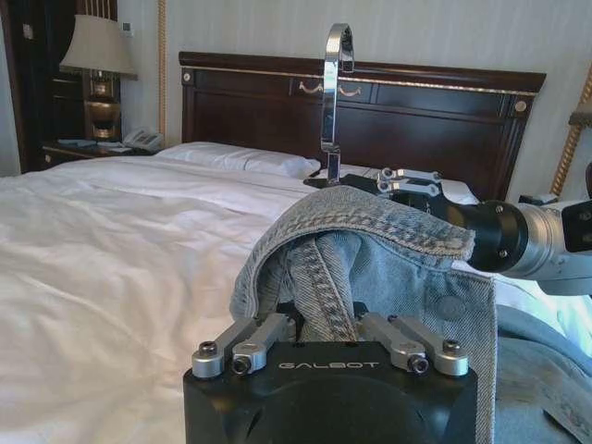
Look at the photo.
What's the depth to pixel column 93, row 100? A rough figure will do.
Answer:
Somewhere near 2.3 meters.
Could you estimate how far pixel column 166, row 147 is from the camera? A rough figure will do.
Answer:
Approximately 2.5 meters.
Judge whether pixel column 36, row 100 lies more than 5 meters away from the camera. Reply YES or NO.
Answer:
NO.
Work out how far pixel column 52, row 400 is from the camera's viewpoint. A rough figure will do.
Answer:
0.4 meters from the camera.
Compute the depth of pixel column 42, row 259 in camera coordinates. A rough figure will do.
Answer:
0.7 meters or so.
